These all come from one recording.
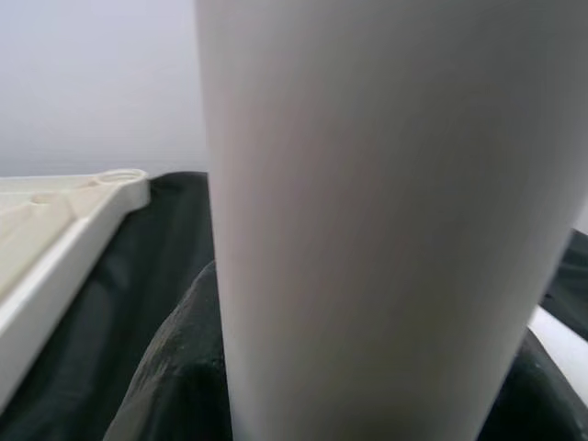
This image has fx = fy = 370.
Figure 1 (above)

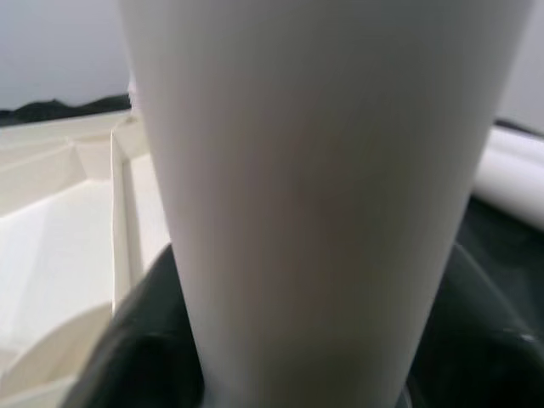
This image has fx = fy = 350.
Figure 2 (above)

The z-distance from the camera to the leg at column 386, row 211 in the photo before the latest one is 45 mm.
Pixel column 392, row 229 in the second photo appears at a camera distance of 50 mm.
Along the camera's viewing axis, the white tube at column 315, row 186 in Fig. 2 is 46 mm out.
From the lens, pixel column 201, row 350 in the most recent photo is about 60 mm away.
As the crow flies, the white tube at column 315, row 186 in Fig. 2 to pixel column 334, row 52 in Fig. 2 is 17 mm.
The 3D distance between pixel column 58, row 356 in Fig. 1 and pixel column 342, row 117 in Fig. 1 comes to 332 mm.
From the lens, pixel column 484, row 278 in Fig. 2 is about 68 mm away.
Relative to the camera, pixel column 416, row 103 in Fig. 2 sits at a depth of 41 mm.
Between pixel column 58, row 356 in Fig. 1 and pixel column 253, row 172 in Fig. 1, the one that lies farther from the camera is pixel column 58, row 356 in Fig. 1.
